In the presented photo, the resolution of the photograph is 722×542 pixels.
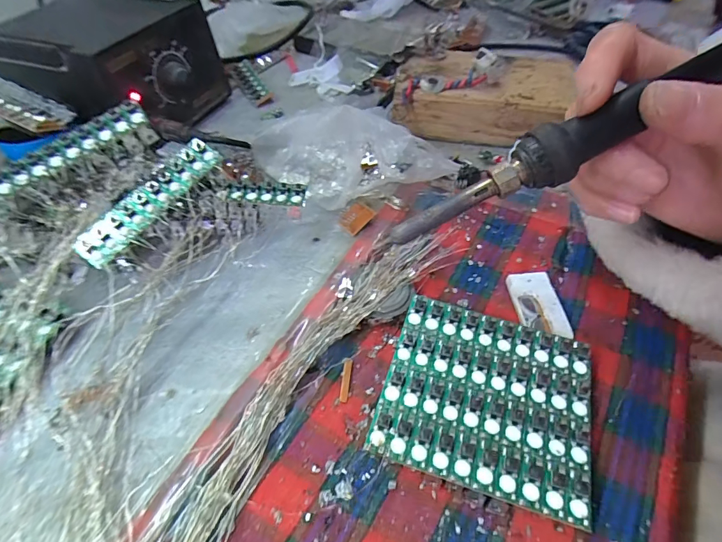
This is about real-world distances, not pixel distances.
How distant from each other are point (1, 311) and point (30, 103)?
0.552ft

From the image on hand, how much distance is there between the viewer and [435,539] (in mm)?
178

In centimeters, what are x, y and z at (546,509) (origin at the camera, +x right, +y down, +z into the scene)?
(7.5, 9.7, 17.3)

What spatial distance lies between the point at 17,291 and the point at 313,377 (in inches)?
6.74

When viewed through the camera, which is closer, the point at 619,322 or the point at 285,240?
the point at 619,322

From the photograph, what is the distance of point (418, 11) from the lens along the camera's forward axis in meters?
0.528

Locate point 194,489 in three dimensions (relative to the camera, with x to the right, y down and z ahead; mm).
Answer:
(-73, 95, 185)

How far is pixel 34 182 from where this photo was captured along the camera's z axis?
22.0 centimetres

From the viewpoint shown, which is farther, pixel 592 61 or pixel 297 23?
pixel 297 23

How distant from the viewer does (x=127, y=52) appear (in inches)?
11.55

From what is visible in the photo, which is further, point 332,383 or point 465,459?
point 332,383

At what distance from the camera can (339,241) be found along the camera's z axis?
0.943 ft

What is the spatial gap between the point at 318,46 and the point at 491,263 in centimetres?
30.5

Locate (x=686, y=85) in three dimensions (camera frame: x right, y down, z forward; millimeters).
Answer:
(110, -62, 143)

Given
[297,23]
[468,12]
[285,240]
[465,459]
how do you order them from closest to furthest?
[465,459] < [285,240] < [297,23] < [468,12]

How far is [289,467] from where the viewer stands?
0.195 meters

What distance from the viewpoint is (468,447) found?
18.8cm

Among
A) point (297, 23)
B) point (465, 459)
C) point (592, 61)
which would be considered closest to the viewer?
point (592, 61)

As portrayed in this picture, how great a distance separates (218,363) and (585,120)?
206mm

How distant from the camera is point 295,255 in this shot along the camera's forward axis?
11.02 inches

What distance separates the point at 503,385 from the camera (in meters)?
0.207

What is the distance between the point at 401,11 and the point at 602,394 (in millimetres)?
482

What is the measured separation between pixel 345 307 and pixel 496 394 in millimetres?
89
